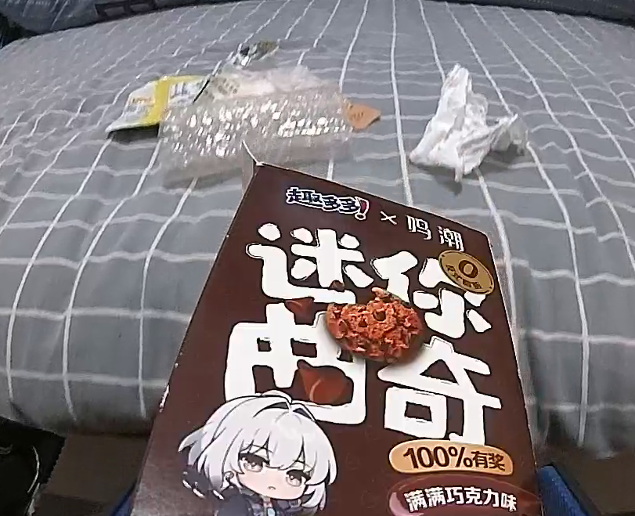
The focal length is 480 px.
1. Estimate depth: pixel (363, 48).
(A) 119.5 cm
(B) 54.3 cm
B
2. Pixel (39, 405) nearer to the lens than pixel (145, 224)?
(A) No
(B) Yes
B
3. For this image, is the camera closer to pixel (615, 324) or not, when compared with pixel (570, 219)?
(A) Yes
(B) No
A
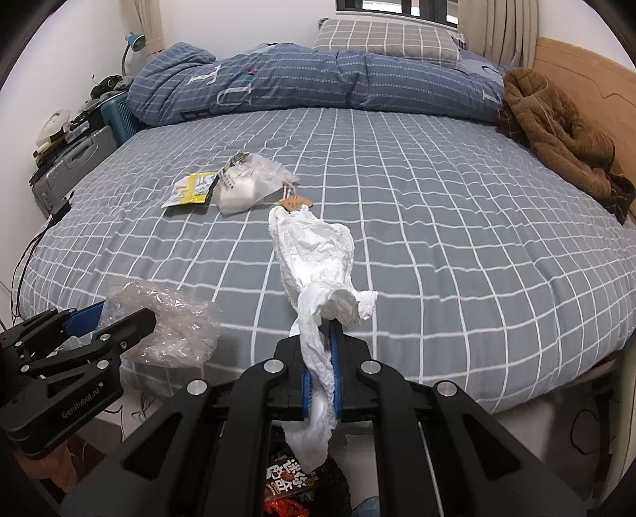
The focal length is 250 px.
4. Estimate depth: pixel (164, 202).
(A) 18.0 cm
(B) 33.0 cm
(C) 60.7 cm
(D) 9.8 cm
B
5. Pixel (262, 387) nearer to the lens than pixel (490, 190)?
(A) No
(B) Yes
B
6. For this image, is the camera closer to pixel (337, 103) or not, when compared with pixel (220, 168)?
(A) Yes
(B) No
B
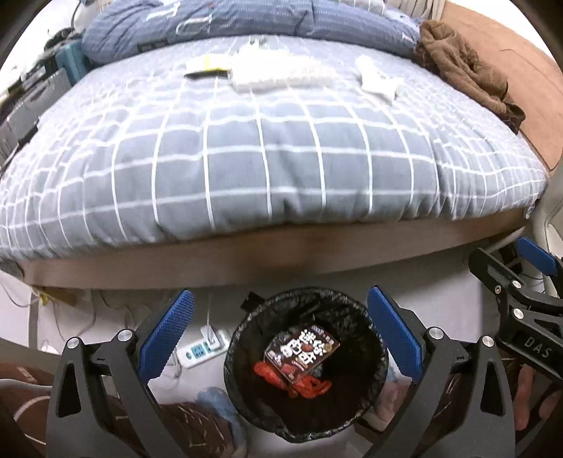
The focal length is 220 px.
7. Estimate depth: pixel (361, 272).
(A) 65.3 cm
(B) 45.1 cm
A
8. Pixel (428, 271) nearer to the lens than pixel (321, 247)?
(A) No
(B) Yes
A
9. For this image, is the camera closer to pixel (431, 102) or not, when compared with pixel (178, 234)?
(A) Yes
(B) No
B
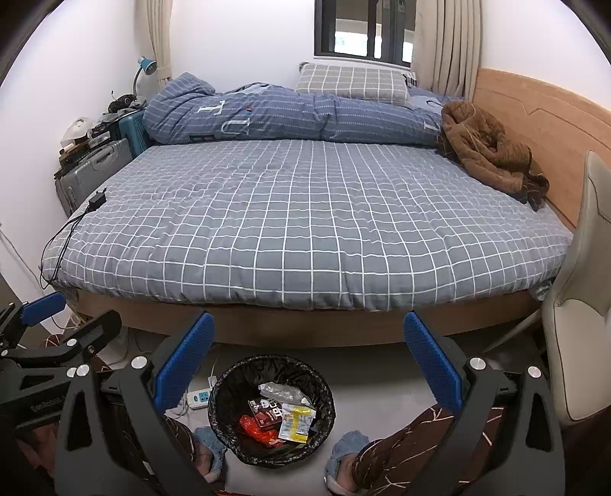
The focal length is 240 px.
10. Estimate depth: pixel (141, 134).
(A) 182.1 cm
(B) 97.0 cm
B
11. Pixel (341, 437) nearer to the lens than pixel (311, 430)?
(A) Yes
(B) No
B
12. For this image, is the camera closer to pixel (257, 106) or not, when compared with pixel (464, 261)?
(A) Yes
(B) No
B
